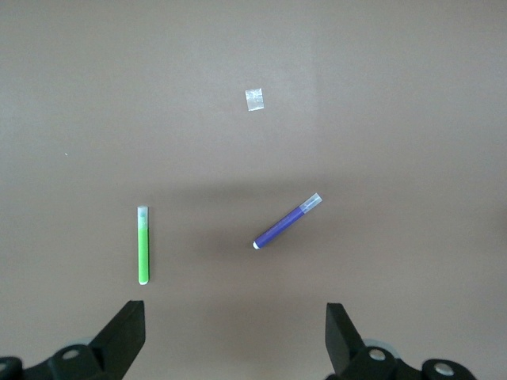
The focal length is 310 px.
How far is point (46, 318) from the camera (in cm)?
52.9
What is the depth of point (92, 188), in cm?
48.2
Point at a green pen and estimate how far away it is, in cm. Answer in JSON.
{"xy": [143, 246], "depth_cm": 49.5}
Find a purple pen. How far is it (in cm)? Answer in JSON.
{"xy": [287, 222], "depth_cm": 48.5}
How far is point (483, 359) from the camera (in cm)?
54.2
